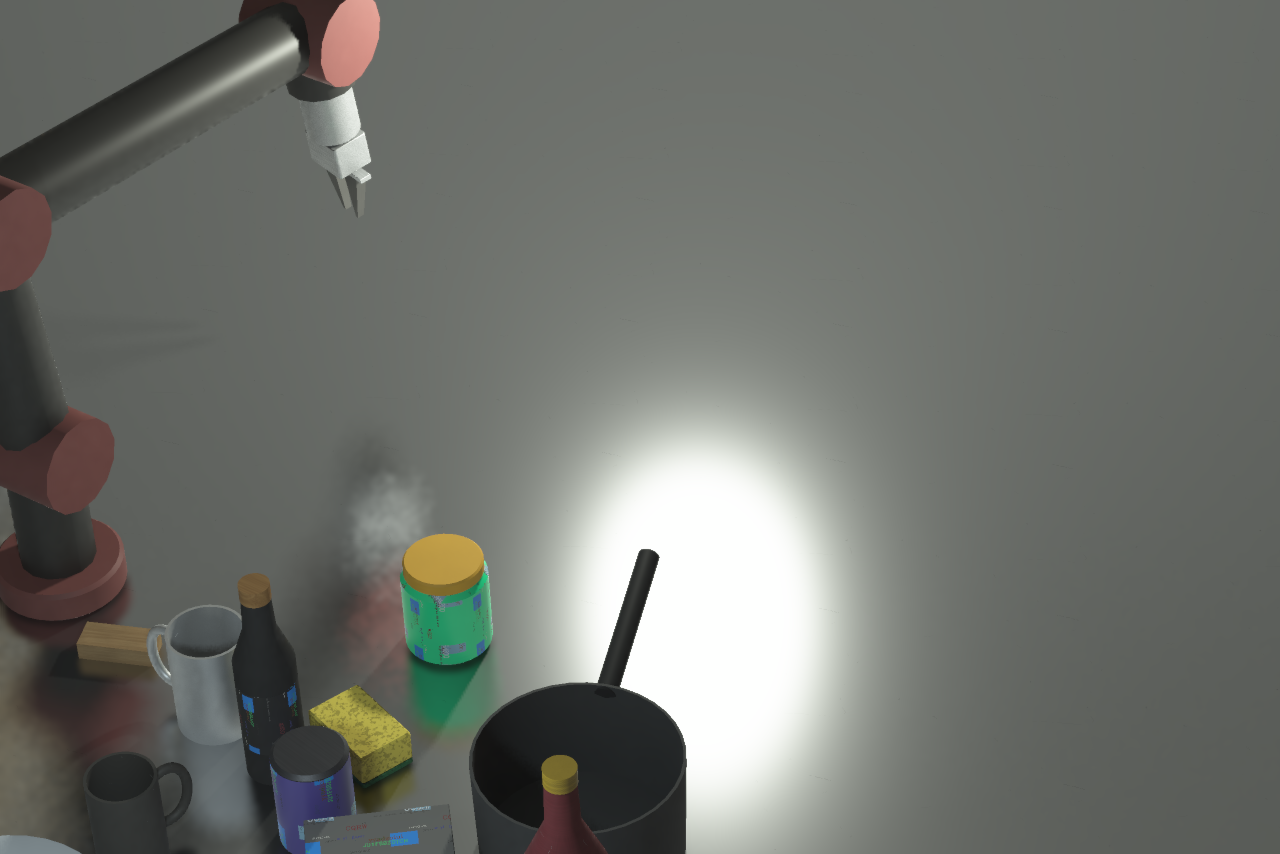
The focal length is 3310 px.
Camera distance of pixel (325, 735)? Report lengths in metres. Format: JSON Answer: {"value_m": 3.06}
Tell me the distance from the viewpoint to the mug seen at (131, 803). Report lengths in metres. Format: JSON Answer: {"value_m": 3.01}
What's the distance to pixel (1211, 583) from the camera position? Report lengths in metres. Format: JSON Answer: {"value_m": 3.36}
